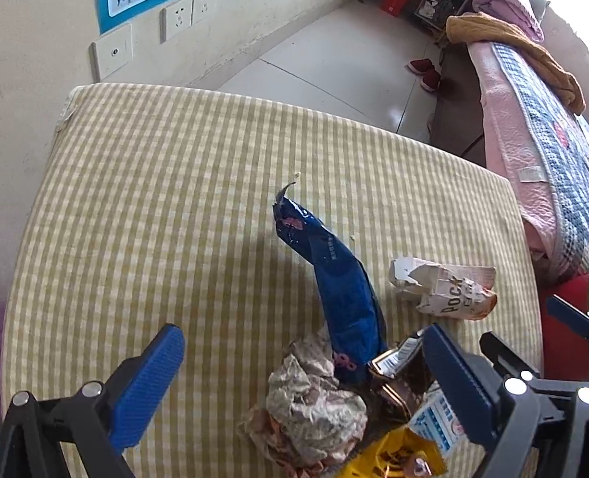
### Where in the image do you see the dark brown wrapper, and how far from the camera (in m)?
<403, 373>, 0.154 meters

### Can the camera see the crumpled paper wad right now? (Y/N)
Y

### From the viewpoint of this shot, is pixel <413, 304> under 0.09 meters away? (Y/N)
N

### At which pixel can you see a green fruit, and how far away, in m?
I don't see any green fruit in this image.

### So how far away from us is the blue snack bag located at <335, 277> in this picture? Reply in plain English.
Looking through the camera, the blue snack bag located at <335, 277> is about 0.161 meters away.

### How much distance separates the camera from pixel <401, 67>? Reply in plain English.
Pixel <401, 67> lies at roughly 1.233 meters from the camera.

